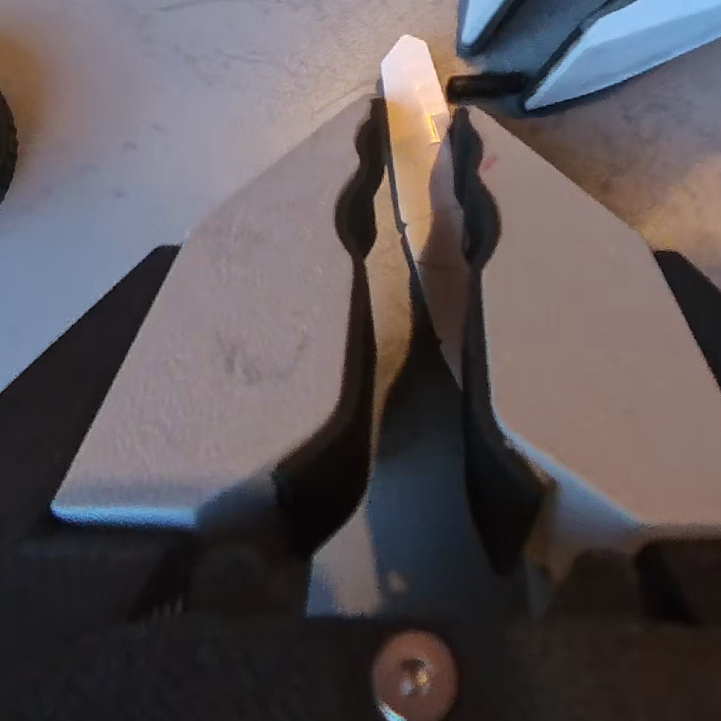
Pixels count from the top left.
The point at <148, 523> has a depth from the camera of 7 cm.
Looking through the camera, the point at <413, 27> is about 15 cm away.
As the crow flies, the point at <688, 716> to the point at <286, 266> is 6 cm.
